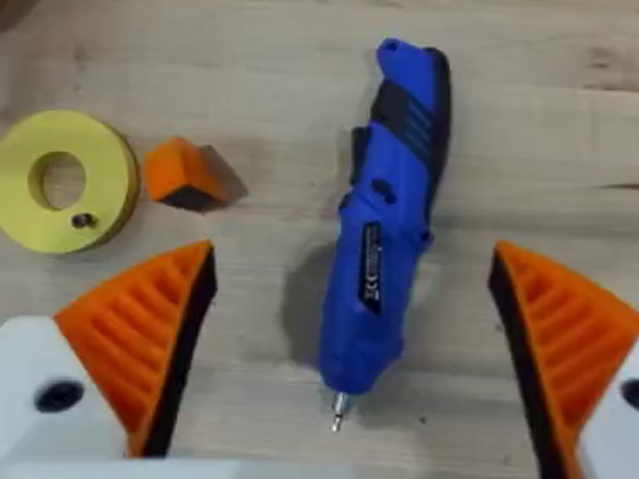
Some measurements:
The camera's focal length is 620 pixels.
<question>Does the blue screwdriver located at (382,227) surpass 2.5 cm in width? Answer yes or no.</question>
<answer>yes</answer>
<question>how long the blue screwdriver located at (382,227) in real life
(in cm)</question>
<answer>20.0 cm</answer>
